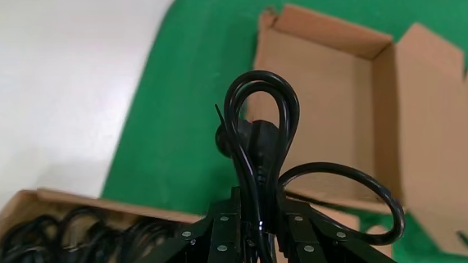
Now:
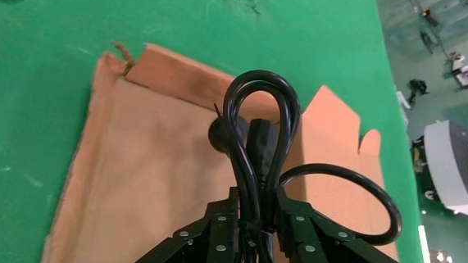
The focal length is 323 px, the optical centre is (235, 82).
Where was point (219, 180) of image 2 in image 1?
[337, 89]
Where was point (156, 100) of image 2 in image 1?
[293, 40]
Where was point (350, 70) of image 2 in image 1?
[458, 17]
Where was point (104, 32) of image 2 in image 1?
[260, 4]
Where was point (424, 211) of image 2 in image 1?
out of view
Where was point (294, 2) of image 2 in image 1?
out of view
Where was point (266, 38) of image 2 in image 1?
out of view
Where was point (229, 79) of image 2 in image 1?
[338, 21]
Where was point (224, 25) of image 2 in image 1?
out of view
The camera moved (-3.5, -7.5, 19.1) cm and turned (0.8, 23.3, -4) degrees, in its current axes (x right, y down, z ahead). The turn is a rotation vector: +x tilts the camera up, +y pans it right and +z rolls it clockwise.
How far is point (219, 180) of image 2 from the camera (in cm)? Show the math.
Same point in image 1: (337, 89)
Lens distortion: small
With the camera's turn undone = (337, 89) rotated by (-0.8, -23.3, 4) degrees = (202, 95)
Disparity in y = 95 − 180 = -85 px
Pixels from centre = 95 − 82 = 13 px
Depth = (focal length × move down − pixels from centre × move ahead) ÷ disparity = (323 × (-7.5) − 13 × 19.1) ÷ (-85) = (-2422.5 − 248.3) ÷ (-85) = -2670.8 ÷ (-85) = 31.4 cm
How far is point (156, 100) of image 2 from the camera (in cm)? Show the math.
Same point in image 1: (293, 40)
Lens distortion: small
With the camera's turn undone = (293, 40) rotated by (-0.8, -23.3, 4) degrees = (163, 44)
Disparity in y = 44 − 100 = -56 px
Pixels from centre = 44 − 82 = -38 px
Depth = (focal length × move down − pixels from centre × move ahead) ÷ disparity = (323 × (-7.5) − (-38) × 19.1) ÷ (-56) = (-2422.5 − (-725.8)) ÷ (-56) = -1696.7 ÷ (-56) = 30.3 cm
